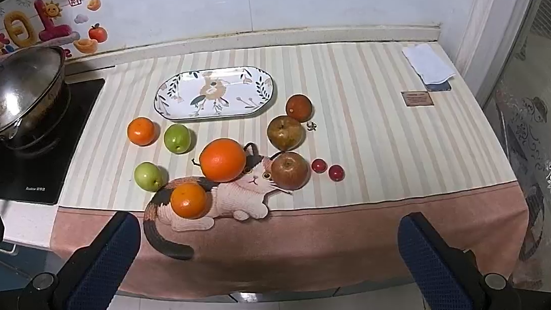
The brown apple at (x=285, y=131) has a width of 68 millimetres.
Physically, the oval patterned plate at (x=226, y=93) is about 279 millimetres in length.
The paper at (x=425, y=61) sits 725 millimetres from the camera.
